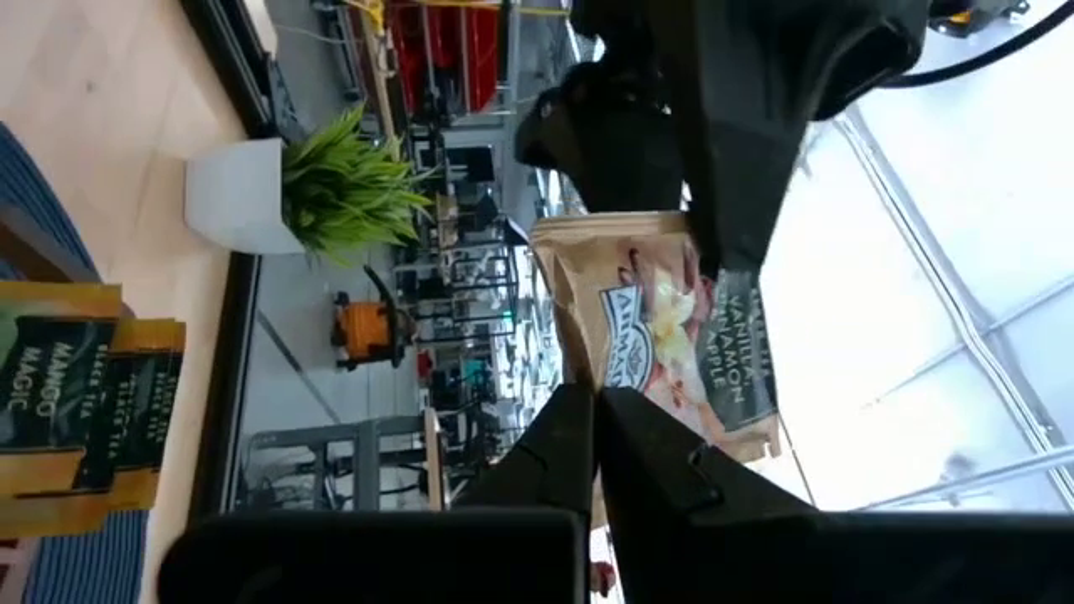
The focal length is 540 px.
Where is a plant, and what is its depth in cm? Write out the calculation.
Position in the image: (353, 202)
Edge pixels: (289, 227), (404, 161)
Size in the image = √((404 - 289)² + (227 - 161)²) = 133 px
True size ≈ 9.6 cm
Distance = focal length × true size / size in the image = 540 × 9.6 / 133 = 39.0 cm
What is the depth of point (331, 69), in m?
3.769
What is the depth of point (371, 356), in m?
3.704
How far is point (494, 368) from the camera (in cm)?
470.8
